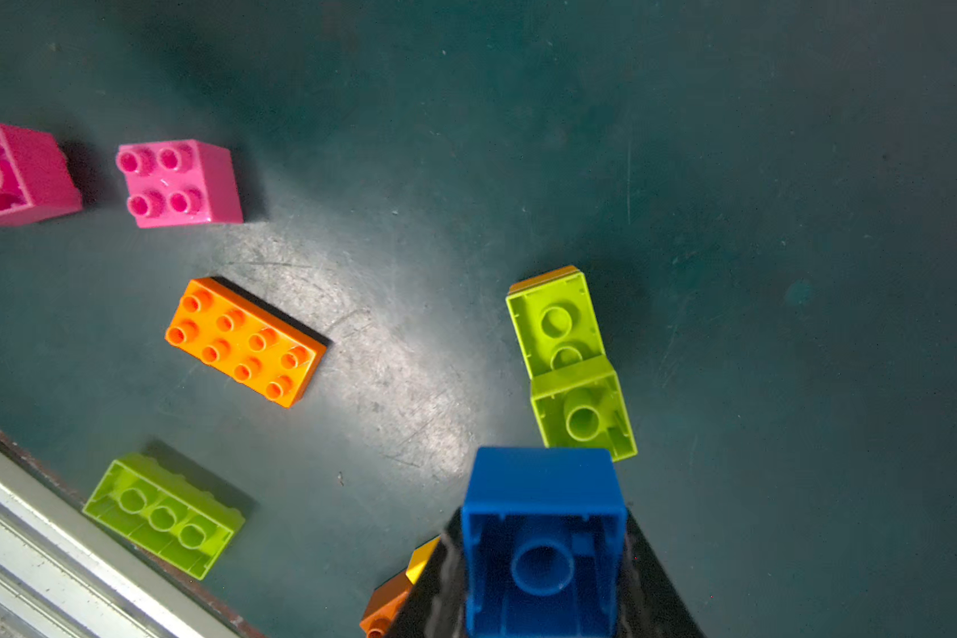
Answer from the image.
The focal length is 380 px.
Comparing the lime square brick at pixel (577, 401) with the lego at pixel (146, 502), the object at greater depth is the lego.
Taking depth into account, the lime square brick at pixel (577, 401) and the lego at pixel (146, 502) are 22cm apart.
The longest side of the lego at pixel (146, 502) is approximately 7cm.
